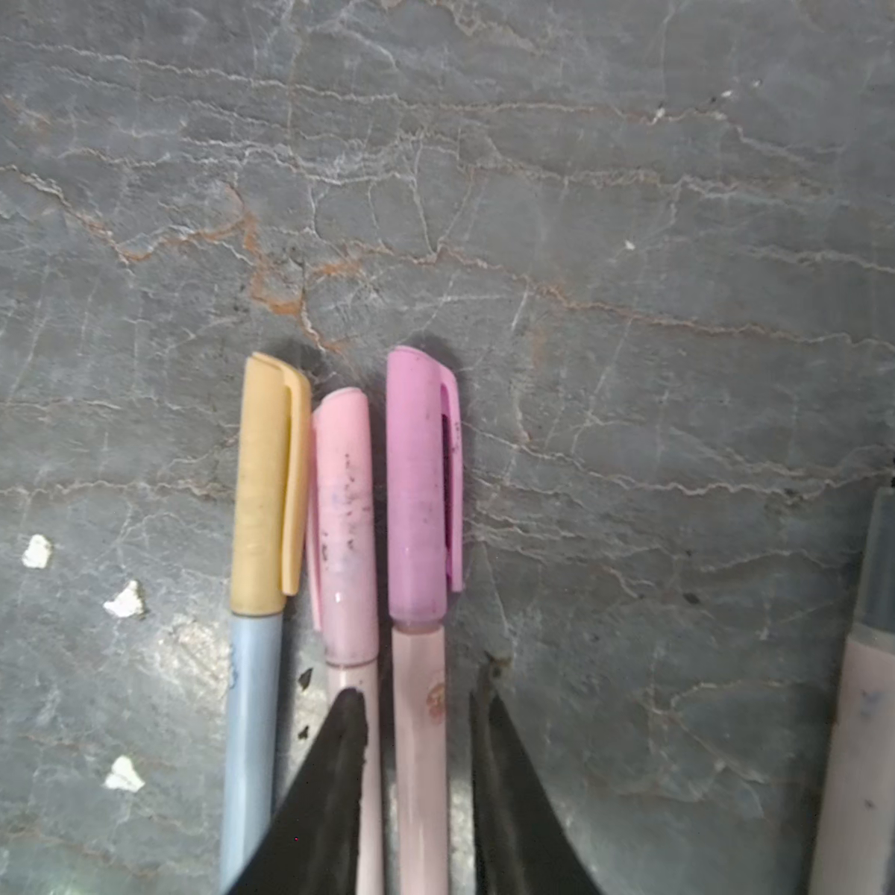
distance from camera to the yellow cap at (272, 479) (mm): 119
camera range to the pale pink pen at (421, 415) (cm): 11
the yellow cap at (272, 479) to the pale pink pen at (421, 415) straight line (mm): 38
